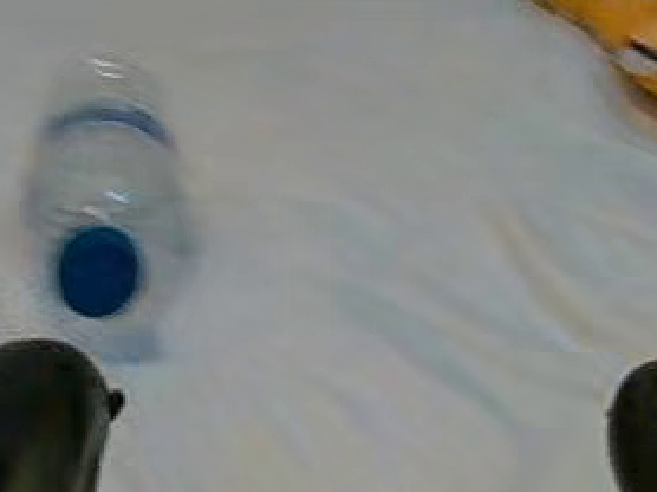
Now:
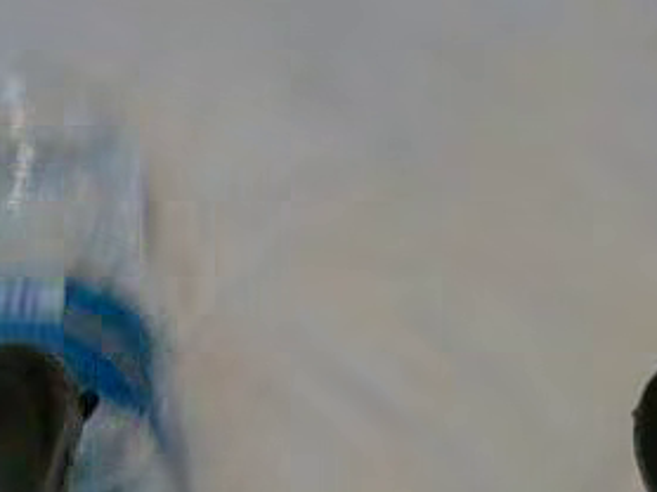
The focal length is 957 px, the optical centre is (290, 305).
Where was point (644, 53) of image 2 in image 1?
[483, 91]
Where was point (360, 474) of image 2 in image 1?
[288, 230]
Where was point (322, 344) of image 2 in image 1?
[274, 189]
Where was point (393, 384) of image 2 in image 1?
[311, 203]
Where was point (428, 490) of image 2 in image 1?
[324, 235]
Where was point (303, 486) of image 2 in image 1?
[257, 233]
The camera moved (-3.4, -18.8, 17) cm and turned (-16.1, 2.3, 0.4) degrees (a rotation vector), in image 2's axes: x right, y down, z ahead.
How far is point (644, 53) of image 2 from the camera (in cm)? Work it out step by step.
Same point in image 1: (483, 91)
Lens distortion: small
Corrected for the turn = (483, 91) rotated by (16.1, -2.3, -0.4) degrees = (460, -217)
Parallax in y = -217 - 53 = -270 px
Pixels from centre = -217 - 305 = -522 px
Depth = (focal length * move down - pixels from centre * move ahead) / parallax = (957 * (-18.8) - (-522) * 17) / (-270) = (-17991.6 - (-8874)) / (-270) = -9117.6 / (-270) = 33.8 cm
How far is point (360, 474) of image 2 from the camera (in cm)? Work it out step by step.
Same point in image 1: (288, 230)
Lens distortion: small
Corrected for the turn = (288, 230) rotated by (16.1, -2.3, -0.4) degrees = (246, -54)
Parallax in y = -54 - 474 = -528 px
Pixels from centre = -54 - 305 = -359 px
Depth = (focal length * move down - pixels from centre * move ahead) / parallax = (957 * (-18.8) - (-359) * 17) / (-528) = (-17991.6 - (-6103)) / (-528) = -11888.6 / (-528) = 22.5 cm
